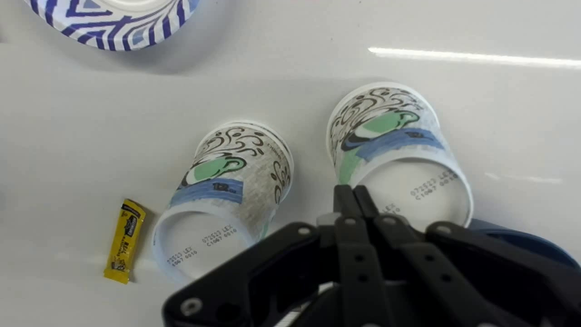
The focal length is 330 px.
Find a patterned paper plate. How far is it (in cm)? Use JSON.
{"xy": [122, 27], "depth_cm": 24.3}
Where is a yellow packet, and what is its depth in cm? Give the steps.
Position in the image: (125, 240)
Endpoints: (113, 238), (136, 244)
Size in the image = √((136 - 113)² + (244 - 238)²) = 24 px
Physical size ≈ 2.6 cm
Depth = focal length · physical size / size in the image = 330 · 2.6 / 24 = 35.8 cm
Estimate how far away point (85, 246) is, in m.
0.370
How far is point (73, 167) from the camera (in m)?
0.327
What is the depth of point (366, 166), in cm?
17.6
